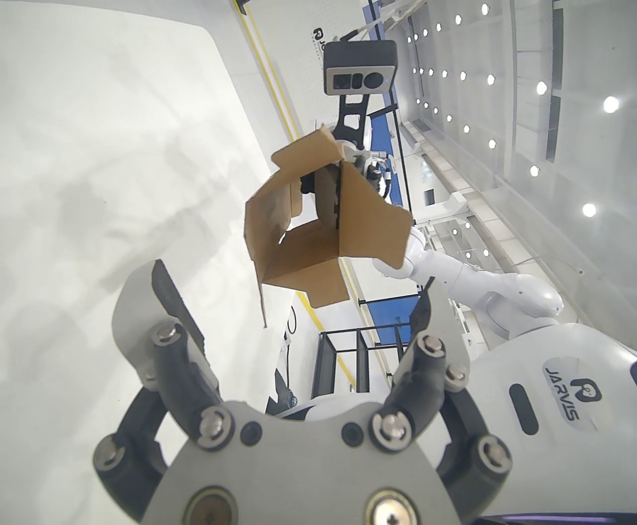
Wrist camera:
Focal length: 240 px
Of the spot at pixel 400,93 and the spot at pixel 483,285, the one sitting further away is the spot at pixel 400,93.
Seen from the camera, the spot at pixel 333,363 lies at a depth of 231.5 cm.
Of the pair the spot at pixel 229,286 and the spot at pixel 565,273, the one farther out is the spot at pixel 565,273.
For the spot at pixel 528,318 versus the spot at pixel 52,391, the deeper object is the spot at pixel 528,318.
A straight line from the spot at pixel 400,93 to the spot at pixel 333,363 would be 669.5 cm long.
